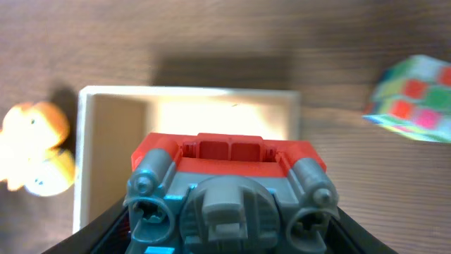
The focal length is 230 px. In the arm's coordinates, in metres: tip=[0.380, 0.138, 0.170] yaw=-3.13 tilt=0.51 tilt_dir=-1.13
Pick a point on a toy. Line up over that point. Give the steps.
Toy: pixel (38, 165)
Where the gripper would land: (222, 210)
Gap right in the image ≈ -0.272 m
Gap up in the image ≈ -0.009 m, after correcting for the viewing angle (in raw pixels, the point is above the landing spot)
Image right, in the arm's axes = (cos(yaw), sin(yaw)) = (cos(-3.13), sin(-3.13)) = (-1.000, -0.012)
Image up, in the arm's axes = (-sin(yaw), cos(yaw)) = (0.012, -1.000)
Move = gap right · image right + gap up · image up = -0.272 · (-1.000, -0.012) + (-0.009) · (0.012, -1.000) = (0.272, 0.012) m
Goal = tip + move = (0.380, 0.138) + (0.272, 0.012) = (0.652, 0.150) m
Length of the move = √(0.272² + 0.012²) = 0.272 m
Already lined up (within 0.02 m)? 0.272 ≥ 0.02, so no
